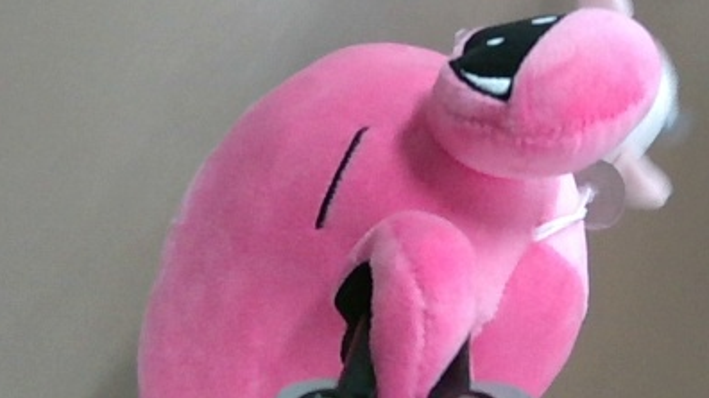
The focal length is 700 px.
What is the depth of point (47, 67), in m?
0.44
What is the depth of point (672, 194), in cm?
63.7
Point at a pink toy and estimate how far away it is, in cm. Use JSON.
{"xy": [410, 162], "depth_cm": 18.7}
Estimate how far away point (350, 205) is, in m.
0.18
